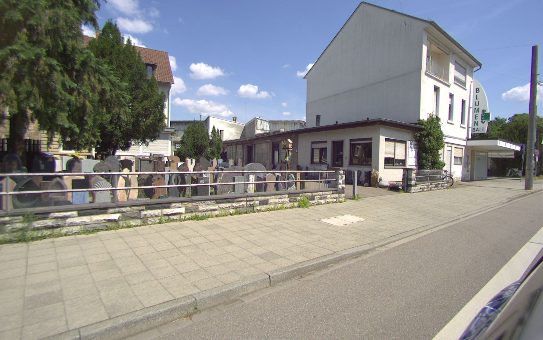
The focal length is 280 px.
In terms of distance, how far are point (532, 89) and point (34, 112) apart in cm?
2599

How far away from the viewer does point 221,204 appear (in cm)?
663

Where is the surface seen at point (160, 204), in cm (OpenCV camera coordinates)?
(-217, 73, 566)

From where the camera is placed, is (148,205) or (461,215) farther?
(461,215)

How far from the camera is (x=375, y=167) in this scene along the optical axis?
1519cm

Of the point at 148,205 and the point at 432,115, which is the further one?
the point at 432,115

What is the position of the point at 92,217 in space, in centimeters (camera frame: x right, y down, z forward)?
(-309, 86, 495)

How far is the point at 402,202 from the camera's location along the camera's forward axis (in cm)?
1025

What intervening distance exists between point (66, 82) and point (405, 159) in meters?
16.9

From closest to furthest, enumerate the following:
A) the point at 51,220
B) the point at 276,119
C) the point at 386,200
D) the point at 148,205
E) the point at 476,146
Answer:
1. the point at 51,220
2. the point at 148,205
3. the point at 386,200
4. the point at 476,146
5. the point at 276,119

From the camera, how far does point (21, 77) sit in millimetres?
5926

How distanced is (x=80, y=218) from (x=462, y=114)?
2712 cm

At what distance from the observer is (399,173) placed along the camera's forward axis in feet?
53.6

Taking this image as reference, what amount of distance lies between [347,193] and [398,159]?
9.27 meters

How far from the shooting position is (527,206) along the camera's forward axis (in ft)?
35.0

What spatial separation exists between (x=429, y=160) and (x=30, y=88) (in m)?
19.7

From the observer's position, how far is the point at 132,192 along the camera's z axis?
6910 mm

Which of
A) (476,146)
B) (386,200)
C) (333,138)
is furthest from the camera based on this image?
(476,146)

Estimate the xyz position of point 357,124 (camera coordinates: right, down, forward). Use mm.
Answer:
(5009, -2266, 15629)

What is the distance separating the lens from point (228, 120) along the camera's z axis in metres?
43.9

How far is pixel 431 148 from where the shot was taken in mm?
17927

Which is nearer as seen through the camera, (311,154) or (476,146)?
(311,154)

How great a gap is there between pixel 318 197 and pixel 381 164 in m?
7.71
